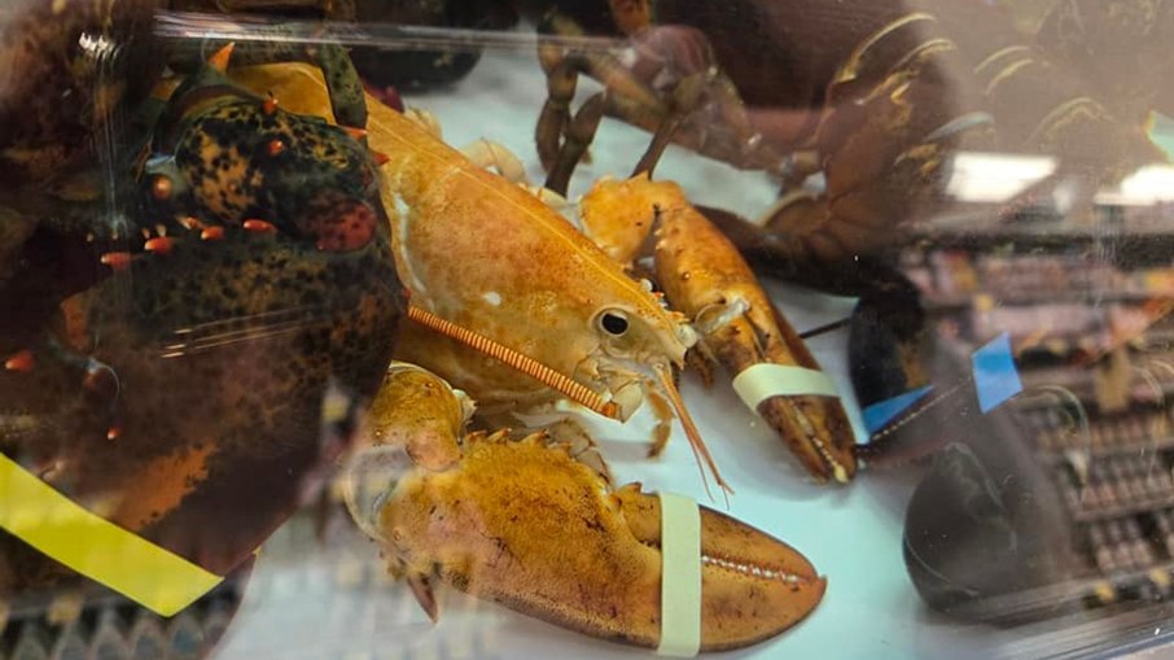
Input: Say which is more distant from the camera: the white rubber band @ (680, 576) or the spot at (109, 9).
Output: The more distant is the white rubber band @ (680, 576).
Input: Looking at this photo, would you say the spot at (1029, 224) is nearer to the camera than the spot at (183, 271)? Reply YES or NO.
Output: NO.
Input: Determine whether the spot at (705, 26) is located at a distance greater than 0.3 metres from the camera. Reply YES or NO.
Output: YES.
